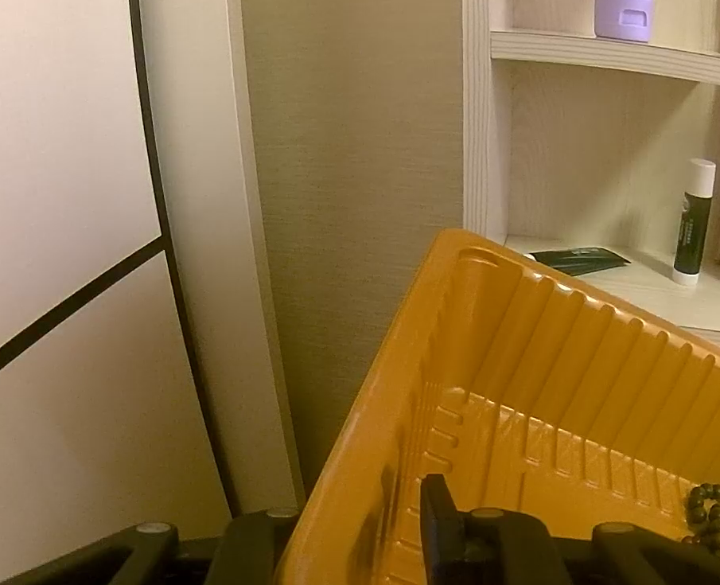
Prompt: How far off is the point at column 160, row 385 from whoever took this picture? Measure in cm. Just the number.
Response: 42.1

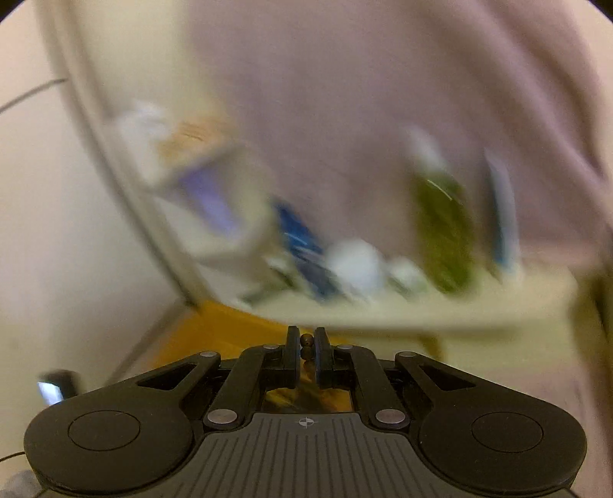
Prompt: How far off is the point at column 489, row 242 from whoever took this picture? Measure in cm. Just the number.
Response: 27.3

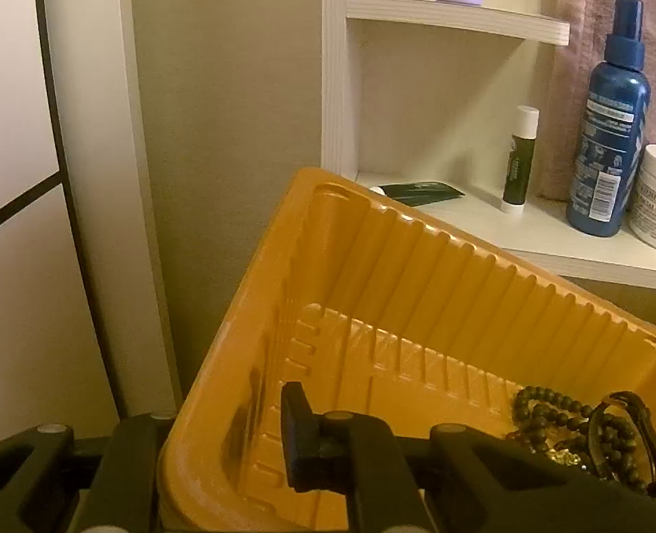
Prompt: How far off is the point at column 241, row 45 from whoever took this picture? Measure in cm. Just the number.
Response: 36.1

